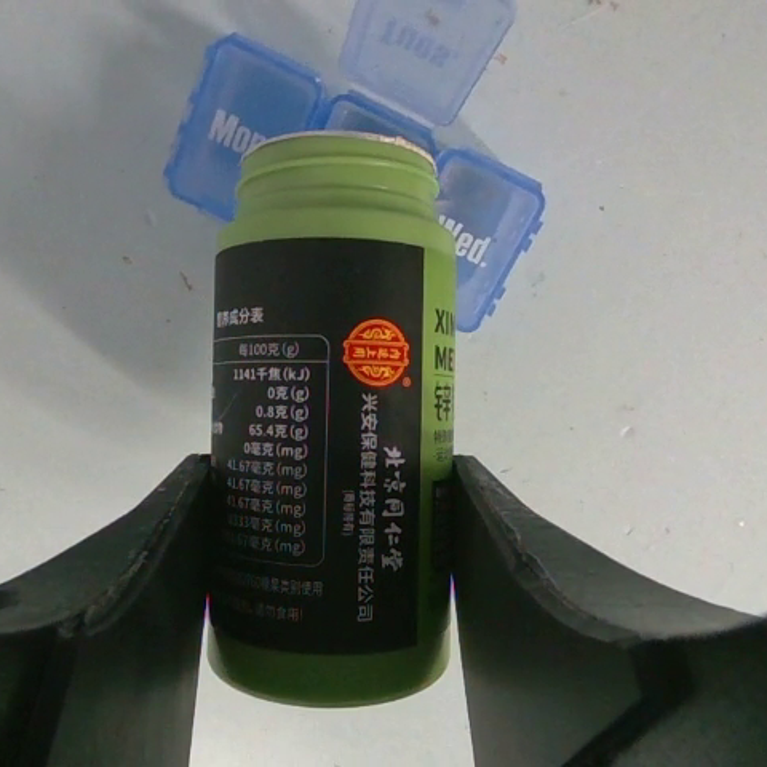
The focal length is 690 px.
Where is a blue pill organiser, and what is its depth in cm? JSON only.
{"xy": [256, 99], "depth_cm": 15.8}
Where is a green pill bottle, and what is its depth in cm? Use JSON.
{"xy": [336, 259], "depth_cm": 12.0}
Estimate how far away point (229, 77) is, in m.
0.16
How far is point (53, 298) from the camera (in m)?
0.20
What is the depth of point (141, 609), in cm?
8.6
